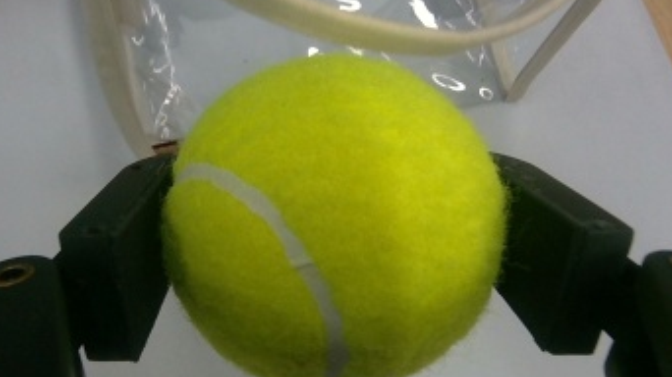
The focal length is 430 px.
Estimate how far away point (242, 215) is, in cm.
7.4
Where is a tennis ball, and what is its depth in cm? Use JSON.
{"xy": [336, 201], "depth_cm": 7.0}
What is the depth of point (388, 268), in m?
0.069
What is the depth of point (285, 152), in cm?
7.3
